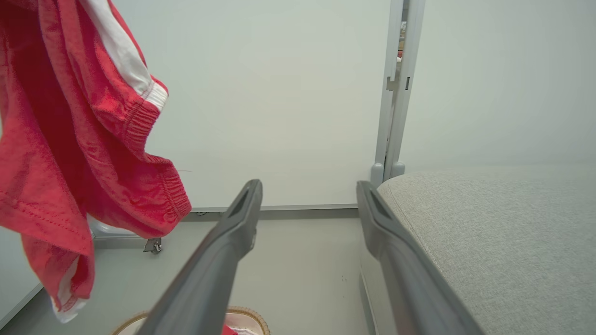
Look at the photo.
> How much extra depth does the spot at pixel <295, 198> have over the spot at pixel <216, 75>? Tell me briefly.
16.7 cm more distance.
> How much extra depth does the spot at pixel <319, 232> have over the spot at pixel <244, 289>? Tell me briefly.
20.0 cm more distance.
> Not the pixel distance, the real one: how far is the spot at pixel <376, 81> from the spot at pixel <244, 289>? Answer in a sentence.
The distance is about 71.3 cm.
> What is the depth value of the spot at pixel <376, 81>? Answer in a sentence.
The depth is 68.9 cm.
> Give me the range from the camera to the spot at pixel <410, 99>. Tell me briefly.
70.3 cm or so.
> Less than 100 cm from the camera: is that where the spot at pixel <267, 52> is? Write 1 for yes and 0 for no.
1
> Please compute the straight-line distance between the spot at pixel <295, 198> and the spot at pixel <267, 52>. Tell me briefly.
47.6 cm or so.
